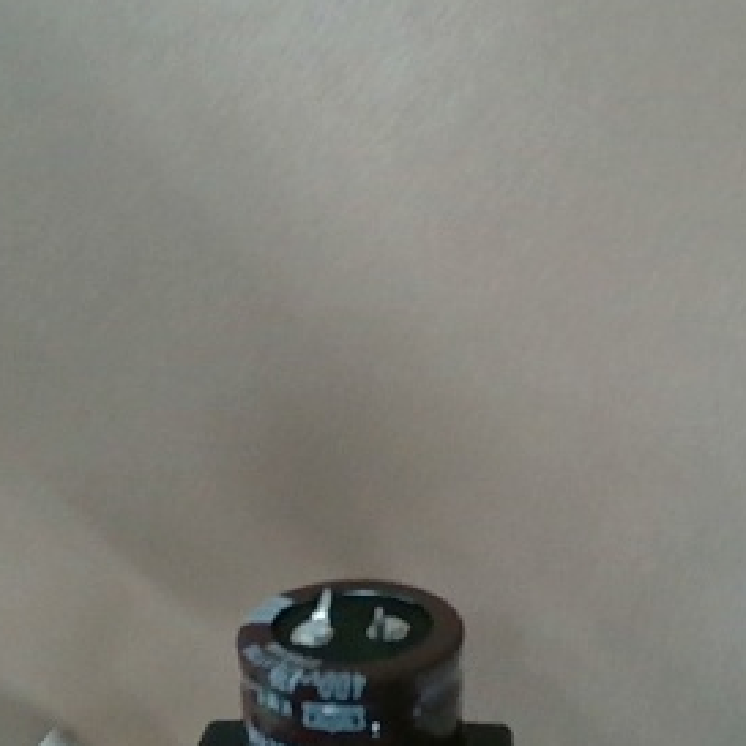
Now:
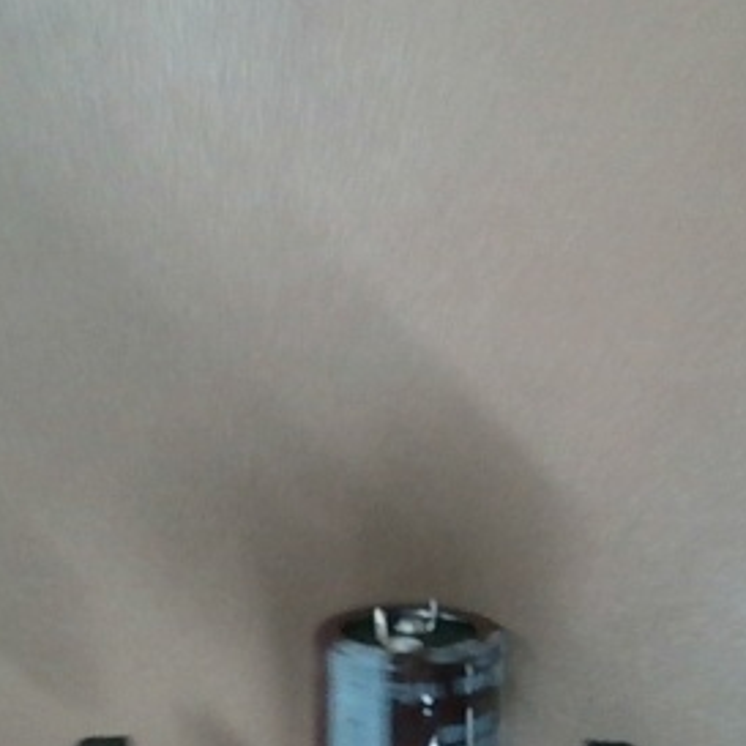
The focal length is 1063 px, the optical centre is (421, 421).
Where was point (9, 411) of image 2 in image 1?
[152, 192]
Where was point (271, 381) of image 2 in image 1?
[396, 169]
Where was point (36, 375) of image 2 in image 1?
[178, 159]
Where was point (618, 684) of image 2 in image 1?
[707, 467]
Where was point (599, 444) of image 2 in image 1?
[701, 237]
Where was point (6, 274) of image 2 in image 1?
[153, 62]
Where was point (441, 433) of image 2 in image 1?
[552, 222]
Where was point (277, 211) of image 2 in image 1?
[407, 6]
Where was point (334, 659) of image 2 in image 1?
moved
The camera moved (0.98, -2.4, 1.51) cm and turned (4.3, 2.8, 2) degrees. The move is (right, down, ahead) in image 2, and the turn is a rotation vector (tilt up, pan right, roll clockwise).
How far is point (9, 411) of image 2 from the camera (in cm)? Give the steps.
In image 1: (152, 192)
Lens distortion: small
Without the rotation = (152, 192) rotated by (-4.3, -2.8, -2) degrees = (93, 282)
Disparity in y = 282 − 411 = -129 px
Pixels from centre = 282 − 421 = -139 px
Depth = (focal length × move down − pixels from centre × move ahead) ÷ disparity = (1063 × (-2.4) − (-139) × 1.51) ÷ (-129) = (-2551.2 − (-209.89)) ÷ (-129) = -2341.31 ÷ (-129) = 18.1 cm
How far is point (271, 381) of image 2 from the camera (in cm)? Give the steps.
In image 1: (396, 169)
Lens distortion: small
Without the rotation = (396, 169) rotated by (-4.3, -2.8, -2) degrees = (337, 253)
Disparity in y = 253 − 381 = -128 px
Pixels from centre = 253 − 421 = -168 px
Depth = (focal length × move down − pixels from centre × move ahead) ÷ disparity = (1063 × (-2.4) − (-168) × 1.51) ÷ (-128) = (-2551.2 − (-253.68)) ÷ (-128) = -2297.52 ÷ (-128) = 17.9 cm
